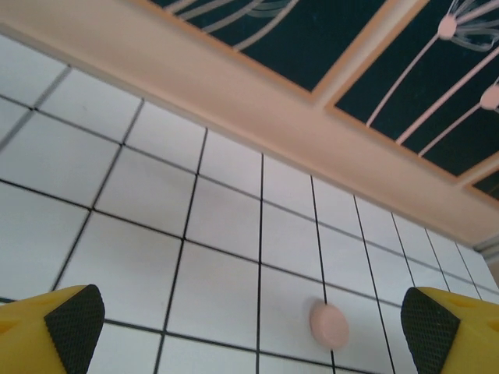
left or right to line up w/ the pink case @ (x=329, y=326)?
Looks like right.
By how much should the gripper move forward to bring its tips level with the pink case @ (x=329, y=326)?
Roughly 0.178 m ahead of the tips.
